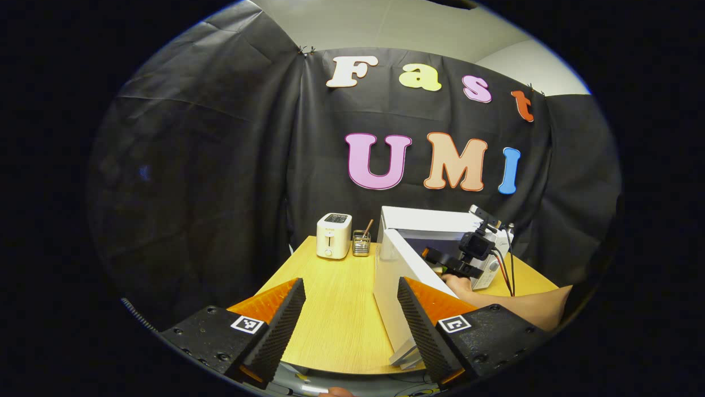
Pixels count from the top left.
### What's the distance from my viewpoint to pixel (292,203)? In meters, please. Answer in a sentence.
Pixel (292,203) appears at a camera distance of 0.883 m.

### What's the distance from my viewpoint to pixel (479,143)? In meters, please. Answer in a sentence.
Pixel (479,143) appears at a camera distance of 0.732 m.

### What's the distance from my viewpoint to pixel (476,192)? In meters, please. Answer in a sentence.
Pixel (476,192) appears at a camera distance of 0.781 m.

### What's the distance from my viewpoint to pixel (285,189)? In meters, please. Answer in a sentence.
Pixel (285,189) appears at a camera distance of 0.859 m.

